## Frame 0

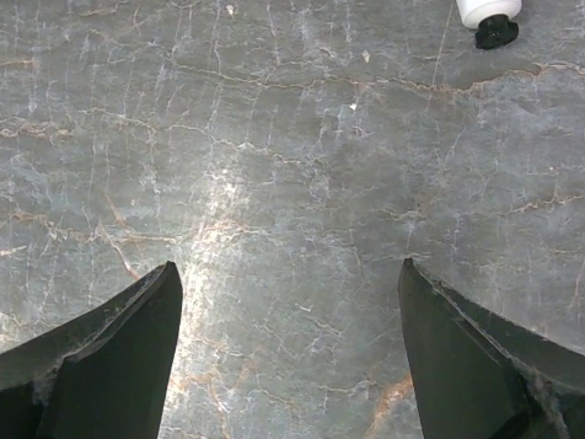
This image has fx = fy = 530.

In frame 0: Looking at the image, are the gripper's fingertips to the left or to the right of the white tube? Left.
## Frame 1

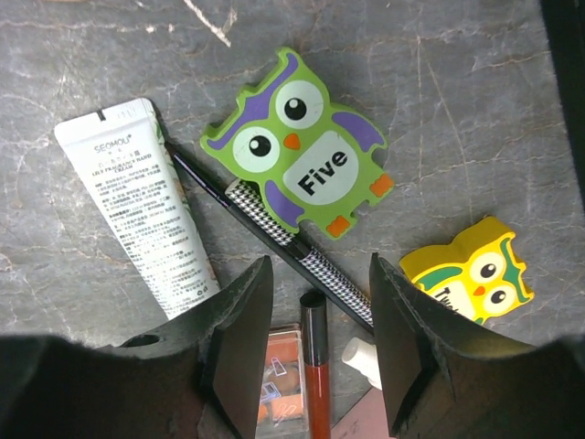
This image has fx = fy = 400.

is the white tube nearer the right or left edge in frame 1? Left.
